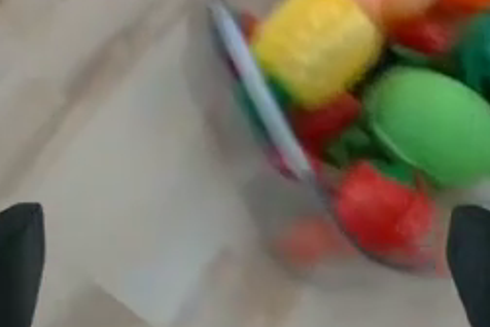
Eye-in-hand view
[request] Estimate the yellow fruit located at 317,37's real width, not how big it looks in the image. I need it in mm.
[reply] 48
